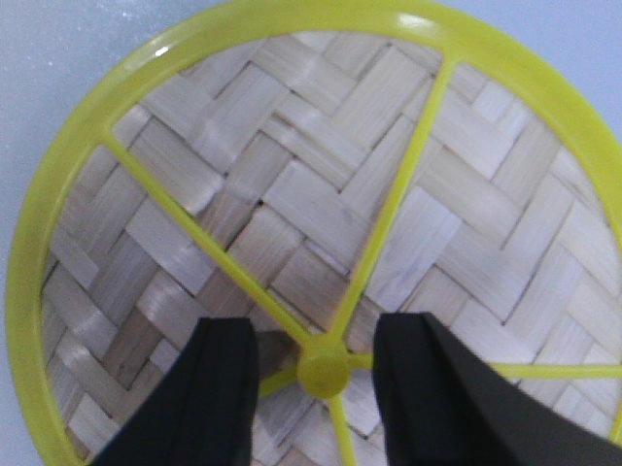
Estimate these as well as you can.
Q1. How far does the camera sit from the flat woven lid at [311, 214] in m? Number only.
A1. 0.140

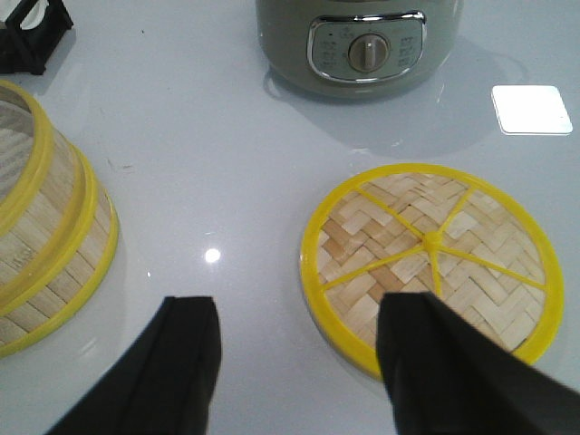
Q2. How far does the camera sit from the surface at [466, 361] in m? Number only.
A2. 0.083

